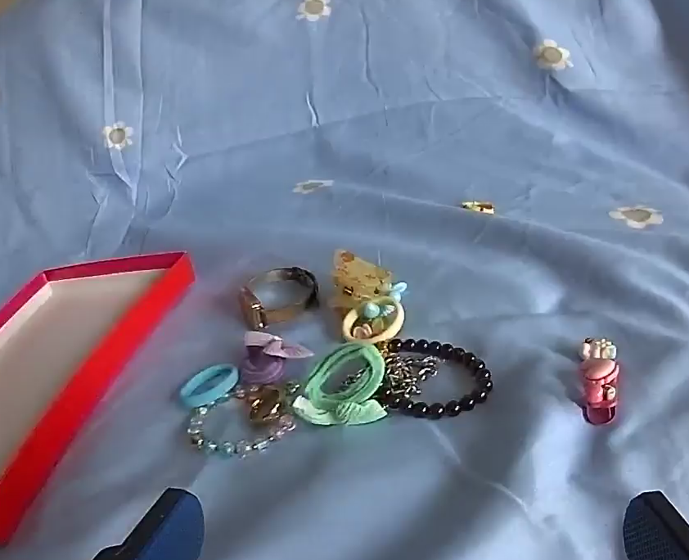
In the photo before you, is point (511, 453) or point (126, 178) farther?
point (126, 178)

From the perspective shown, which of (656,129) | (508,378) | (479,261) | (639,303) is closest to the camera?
(508,378)

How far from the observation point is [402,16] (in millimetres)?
608

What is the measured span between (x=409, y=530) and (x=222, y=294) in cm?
27.6

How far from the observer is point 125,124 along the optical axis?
2.170 ft

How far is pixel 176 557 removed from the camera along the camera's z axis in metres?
0.09

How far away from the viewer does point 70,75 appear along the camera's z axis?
0.65m

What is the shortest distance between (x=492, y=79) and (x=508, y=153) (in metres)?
0.12

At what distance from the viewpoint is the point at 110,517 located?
0.662 feet

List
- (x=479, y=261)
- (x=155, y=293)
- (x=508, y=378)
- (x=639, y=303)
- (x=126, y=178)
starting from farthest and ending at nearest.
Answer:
(x=126, y=178), (x=155, y=293), (x=479, y=261), (x=639, y=303), (x=508, y=378)

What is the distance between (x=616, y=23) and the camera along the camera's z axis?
53.8cm

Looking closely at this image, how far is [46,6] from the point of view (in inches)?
25.66

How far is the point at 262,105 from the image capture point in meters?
0.65

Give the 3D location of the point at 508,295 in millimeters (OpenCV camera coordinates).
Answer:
(102, 8, 304)

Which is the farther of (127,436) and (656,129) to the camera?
(656,129)

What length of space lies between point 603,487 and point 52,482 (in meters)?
0.29

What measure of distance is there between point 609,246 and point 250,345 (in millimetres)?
243

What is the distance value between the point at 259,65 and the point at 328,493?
60.9 centimetres

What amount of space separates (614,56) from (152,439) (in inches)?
25.34

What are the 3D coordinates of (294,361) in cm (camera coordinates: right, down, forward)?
(-3.0, 4.9, 30.0)

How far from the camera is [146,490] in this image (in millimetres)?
215

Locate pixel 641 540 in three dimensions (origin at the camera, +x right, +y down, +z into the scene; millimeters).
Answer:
(61, 53, 80)

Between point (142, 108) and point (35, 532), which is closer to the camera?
point (35, 532)
